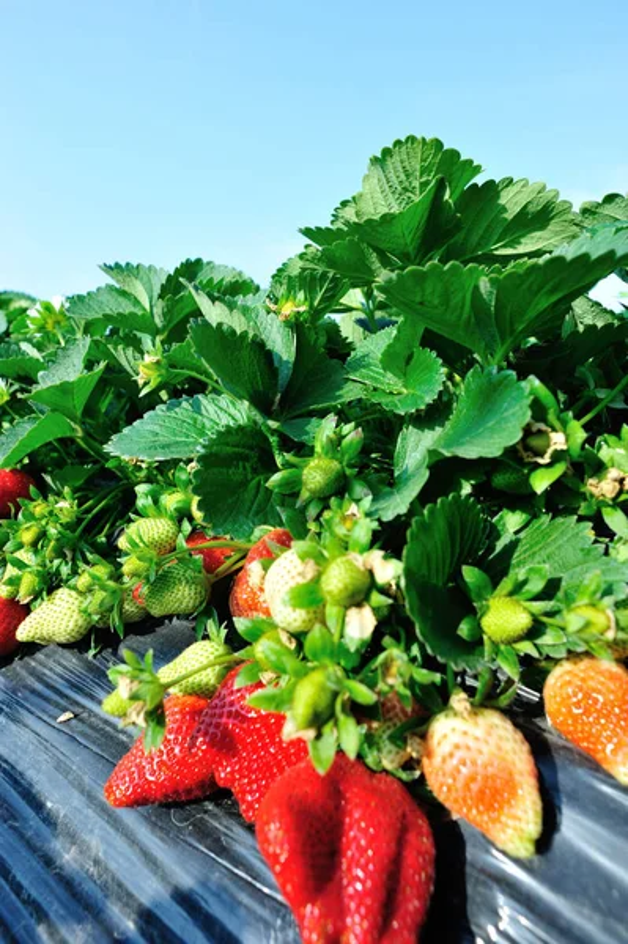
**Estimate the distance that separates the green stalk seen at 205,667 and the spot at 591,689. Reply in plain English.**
Around 11.2 centimetres, point to point.

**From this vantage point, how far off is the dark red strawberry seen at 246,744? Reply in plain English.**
About 26.0 centimetres.

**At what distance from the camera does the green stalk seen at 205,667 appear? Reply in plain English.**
Close to 26.6 centimetres.

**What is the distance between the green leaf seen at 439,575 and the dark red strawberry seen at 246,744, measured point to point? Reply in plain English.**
Best guess: 7.7 centimetres.

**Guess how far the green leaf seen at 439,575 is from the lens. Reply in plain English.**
Somewhere near 24.9 centimetres.

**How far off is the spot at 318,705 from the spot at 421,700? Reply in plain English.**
Straight line: 3.6 centimetres.

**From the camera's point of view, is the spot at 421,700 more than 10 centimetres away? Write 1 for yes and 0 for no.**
1

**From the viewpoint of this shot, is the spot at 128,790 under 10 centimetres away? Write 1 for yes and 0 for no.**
0

